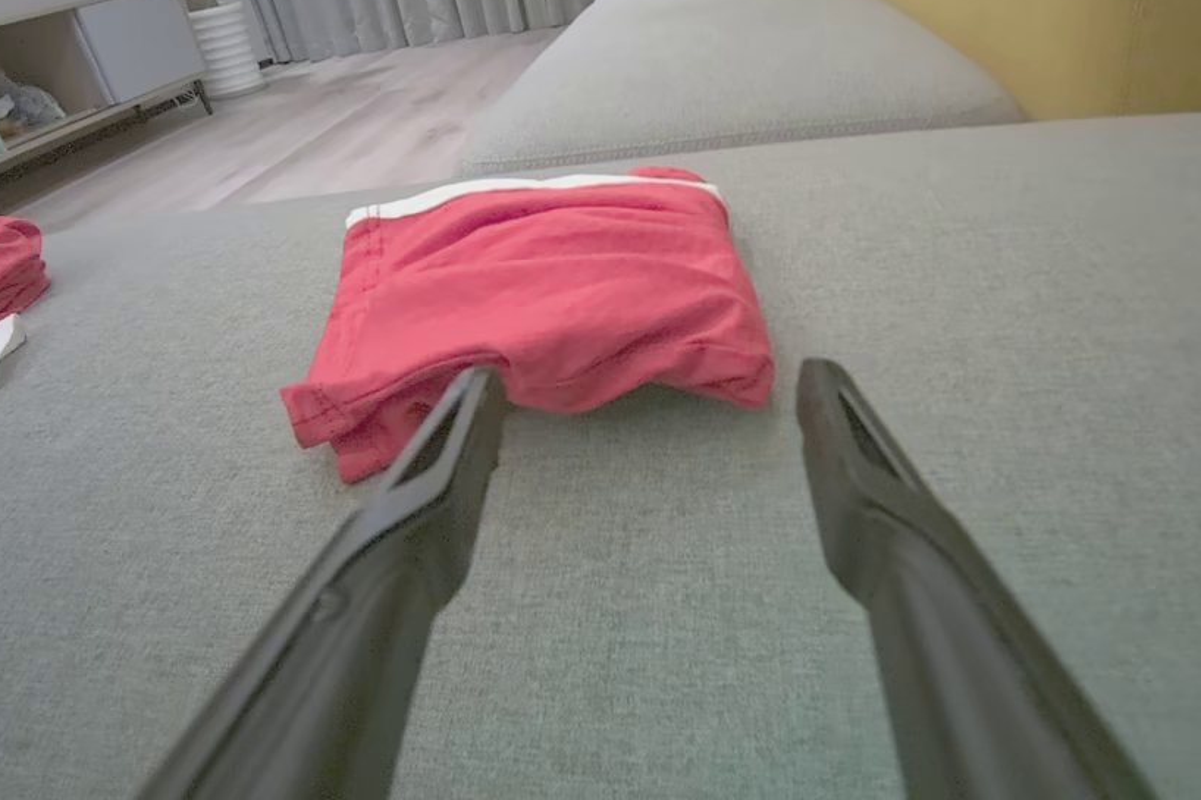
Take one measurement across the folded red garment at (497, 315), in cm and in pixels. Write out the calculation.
True size ≈ 16.0 cm
Edges: (317, 349), (745, 269)
Apparent size = √((745 − 317)² + (349 − 269)²) = 435 px
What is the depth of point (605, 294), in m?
0.231
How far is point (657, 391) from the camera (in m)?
0.254
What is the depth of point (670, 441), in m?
0.235
